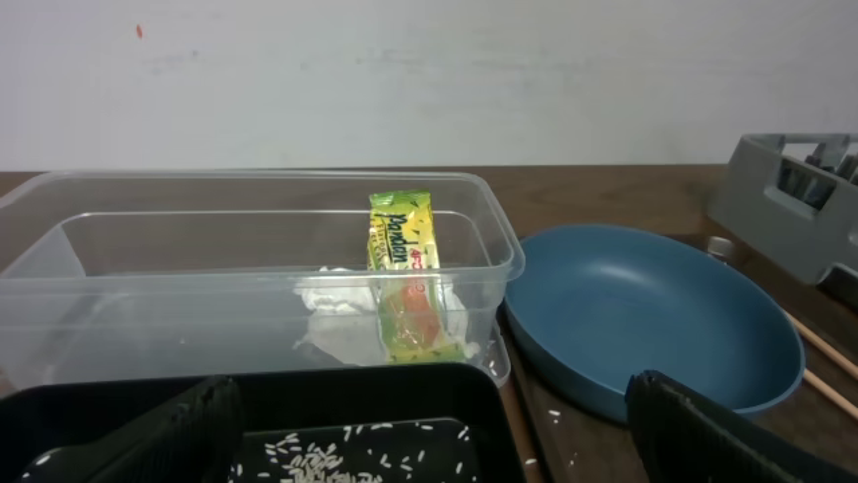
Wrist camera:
The distance from the fingertips to the yellow-green-orange snack wrapper at column 400, row 247 is 22.3 cm.
Relative to the jaws, the side-to-side position of the blue plate at column 626, row 303 is 16.8 cm to the right.
Only counting the approach direction, the blue plate at column 626, row 303 is forward of the fingertip plane by 24.2 cm.
